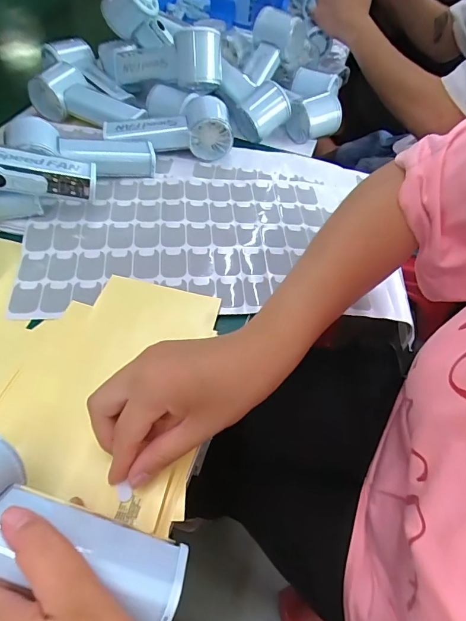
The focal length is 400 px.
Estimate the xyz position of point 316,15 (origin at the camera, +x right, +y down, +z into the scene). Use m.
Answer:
(0.143, -0.508, 0.686)

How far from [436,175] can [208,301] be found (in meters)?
0.21

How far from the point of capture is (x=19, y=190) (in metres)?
0.38

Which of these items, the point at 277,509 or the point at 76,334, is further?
the point at 277,509

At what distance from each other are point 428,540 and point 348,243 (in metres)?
0.21

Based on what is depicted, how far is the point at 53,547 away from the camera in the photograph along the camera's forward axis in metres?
0.18

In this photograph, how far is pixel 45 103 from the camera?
0.54 m

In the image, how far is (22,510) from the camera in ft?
0.61

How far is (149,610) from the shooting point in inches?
7.37

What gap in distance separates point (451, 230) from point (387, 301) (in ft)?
0.38

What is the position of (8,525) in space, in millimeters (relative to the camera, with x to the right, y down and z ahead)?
(-100, 96, 178)

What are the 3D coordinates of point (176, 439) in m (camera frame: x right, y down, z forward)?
(-0.035, 0.080, 0.248)

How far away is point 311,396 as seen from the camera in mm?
492

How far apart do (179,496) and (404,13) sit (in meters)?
0.87

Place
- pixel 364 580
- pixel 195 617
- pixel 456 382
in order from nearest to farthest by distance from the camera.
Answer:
1. pixel 456 382
2. pixel 364 580
3. pixel 195 617

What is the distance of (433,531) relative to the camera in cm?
22.6

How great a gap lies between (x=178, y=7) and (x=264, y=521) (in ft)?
3.38

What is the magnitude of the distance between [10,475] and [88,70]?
22.50 inches

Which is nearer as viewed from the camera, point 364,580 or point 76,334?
point 76,334

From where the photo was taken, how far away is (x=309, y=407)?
19.38 inches

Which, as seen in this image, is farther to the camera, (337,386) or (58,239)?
(337,386)

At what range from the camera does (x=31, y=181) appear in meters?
0.37

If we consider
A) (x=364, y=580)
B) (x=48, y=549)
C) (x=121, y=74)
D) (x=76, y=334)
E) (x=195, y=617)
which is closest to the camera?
(x=48, y=549)
